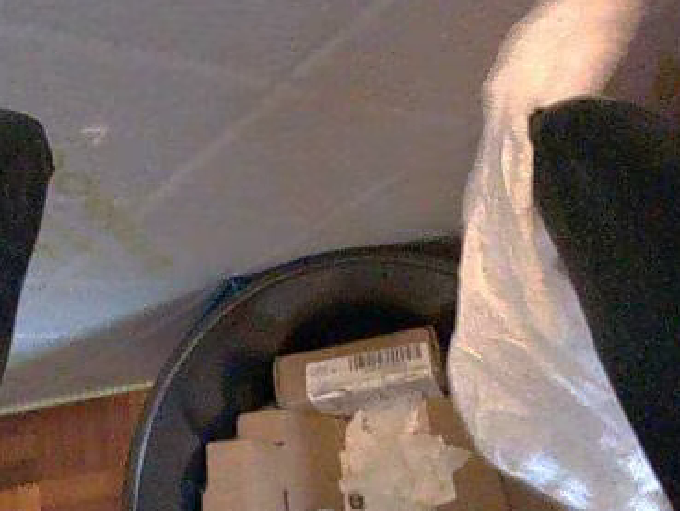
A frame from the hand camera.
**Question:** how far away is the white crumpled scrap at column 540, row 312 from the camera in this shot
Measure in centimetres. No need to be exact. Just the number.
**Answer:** 11

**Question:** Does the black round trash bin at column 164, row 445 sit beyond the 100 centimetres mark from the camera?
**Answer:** No.

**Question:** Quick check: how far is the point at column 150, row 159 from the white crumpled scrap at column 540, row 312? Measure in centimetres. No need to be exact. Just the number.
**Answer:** 18

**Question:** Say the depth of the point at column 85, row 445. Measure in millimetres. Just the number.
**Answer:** 746

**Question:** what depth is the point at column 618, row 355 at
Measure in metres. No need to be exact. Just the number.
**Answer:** 0.09

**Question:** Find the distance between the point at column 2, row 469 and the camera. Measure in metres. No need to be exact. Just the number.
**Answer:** 0.75

